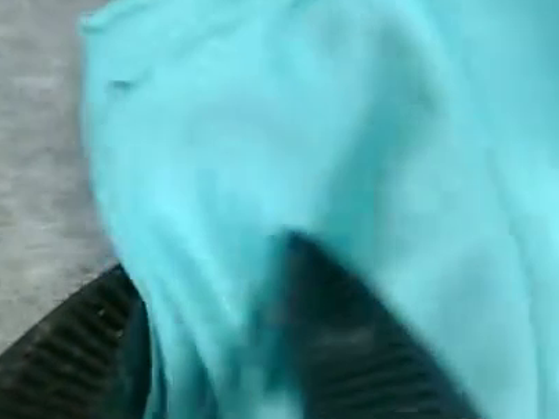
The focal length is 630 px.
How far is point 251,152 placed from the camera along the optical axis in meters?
0.108

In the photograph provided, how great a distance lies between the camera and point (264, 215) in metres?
0.113

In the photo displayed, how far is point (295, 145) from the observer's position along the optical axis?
0.359 ft

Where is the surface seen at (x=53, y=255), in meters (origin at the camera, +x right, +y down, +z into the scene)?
(-0.043, 0.009, 0.117)

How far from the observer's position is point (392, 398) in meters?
0.090

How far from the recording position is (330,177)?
0.113 meters

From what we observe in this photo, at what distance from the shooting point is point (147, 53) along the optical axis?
0.097m

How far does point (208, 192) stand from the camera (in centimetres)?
10.9

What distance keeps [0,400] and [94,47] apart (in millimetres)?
54

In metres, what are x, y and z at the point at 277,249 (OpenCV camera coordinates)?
(0.000, 0.007, 0.116)

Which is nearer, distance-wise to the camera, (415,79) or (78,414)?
(78,414)

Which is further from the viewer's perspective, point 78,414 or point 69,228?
point 69,228

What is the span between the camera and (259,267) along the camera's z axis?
0.379ft

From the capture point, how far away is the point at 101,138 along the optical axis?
0.102m

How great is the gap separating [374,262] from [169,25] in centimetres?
5.7

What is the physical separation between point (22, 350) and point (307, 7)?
0.227 feet

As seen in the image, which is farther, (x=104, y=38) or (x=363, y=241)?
(x=363, y=241)

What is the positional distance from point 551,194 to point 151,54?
75 mm

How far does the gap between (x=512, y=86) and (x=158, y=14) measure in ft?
0.198

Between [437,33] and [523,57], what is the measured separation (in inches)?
0.61

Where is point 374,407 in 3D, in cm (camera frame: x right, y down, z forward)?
(1.2, 2.6, 8.9)
